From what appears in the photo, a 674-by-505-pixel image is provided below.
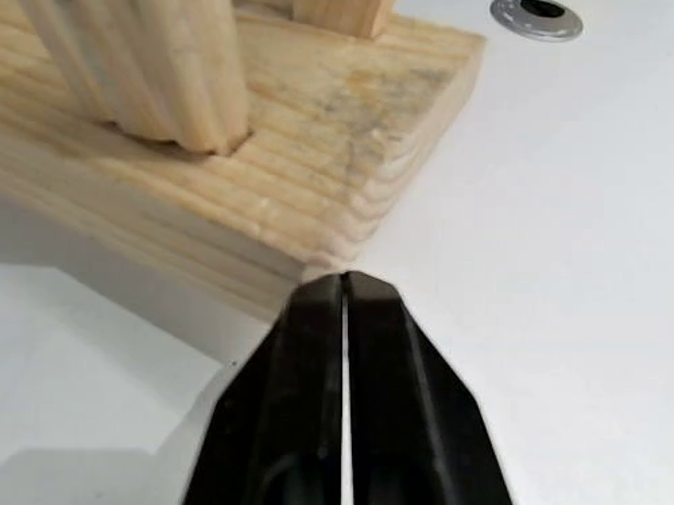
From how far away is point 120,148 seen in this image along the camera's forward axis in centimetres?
11.8

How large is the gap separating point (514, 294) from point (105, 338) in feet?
0.45

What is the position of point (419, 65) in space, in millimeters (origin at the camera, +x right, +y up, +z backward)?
(31, 71, -159)

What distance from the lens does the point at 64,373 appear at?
117mm

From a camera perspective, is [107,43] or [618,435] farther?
[618,435]

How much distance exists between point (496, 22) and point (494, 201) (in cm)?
16.0

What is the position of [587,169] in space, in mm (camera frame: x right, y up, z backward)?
(112, 37, -188)

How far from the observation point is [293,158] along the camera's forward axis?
118 mm

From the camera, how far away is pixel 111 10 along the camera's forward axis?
9.1 centimetres

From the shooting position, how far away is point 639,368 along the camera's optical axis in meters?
0.13

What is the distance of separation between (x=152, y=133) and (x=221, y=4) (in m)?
0.04

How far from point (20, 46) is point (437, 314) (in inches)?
6.88

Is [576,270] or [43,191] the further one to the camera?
[576,270]

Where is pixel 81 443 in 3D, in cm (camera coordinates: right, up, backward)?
(-6.8, -5.1, -10.7)

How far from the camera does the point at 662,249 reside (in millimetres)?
163

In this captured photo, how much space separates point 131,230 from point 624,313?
0.543ft

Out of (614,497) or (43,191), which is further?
(43,191)

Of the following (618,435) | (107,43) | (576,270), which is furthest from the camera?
(576,270)

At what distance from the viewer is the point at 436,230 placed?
0.519 ft

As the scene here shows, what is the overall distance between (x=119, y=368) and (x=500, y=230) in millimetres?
142

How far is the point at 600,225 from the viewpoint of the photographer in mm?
168

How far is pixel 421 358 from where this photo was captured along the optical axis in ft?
0.22

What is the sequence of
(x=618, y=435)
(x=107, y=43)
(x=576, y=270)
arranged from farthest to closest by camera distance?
1. (x=576, y=270)
2. (x=618, y=435)
3. (x=107, y=43)
